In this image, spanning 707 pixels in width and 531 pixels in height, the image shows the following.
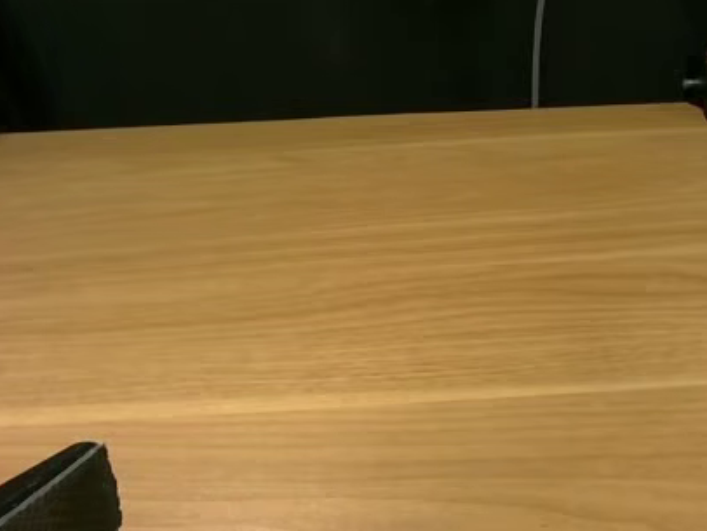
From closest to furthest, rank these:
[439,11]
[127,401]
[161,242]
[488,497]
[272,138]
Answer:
[488,497] < [127,401] < [161,242] < [272,138] < [439,11]

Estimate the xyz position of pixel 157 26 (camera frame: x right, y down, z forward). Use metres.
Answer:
(-0.187, -0.230, 0.666)

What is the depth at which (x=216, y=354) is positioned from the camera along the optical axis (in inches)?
13.95

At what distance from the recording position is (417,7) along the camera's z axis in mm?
644

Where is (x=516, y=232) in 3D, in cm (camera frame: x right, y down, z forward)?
(10.3, -2.1, 42.3)

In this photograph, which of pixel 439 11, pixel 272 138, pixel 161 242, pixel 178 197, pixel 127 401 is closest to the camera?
pixel 127 401

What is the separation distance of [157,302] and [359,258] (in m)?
0.117

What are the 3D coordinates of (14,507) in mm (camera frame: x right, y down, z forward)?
(-34, 24, 73)

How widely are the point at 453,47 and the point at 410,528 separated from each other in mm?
519

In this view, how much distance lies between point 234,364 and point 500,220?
0.641 feet

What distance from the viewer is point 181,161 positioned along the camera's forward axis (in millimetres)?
560

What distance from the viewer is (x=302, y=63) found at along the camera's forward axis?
679 millimetres

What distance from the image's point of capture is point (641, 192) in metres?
0.452

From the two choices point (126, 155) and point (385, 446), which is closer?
point (385, 446)

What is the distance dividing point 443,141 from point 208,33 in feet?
0.898

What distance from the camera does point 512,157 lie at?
1.690ft

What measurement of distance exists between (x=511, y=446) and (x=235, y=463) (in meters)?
0.114

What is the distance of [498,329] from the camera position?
34.6 centimetres

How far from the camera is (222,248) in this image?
44.1 centimetres

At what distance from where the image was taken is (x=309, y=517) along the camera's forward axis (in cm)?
26.7

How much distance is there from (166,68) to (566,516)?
1.924ft

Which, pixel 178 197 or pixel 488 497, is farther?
pixel 178 197

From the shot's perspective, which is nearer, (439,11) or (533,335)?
(533,335)
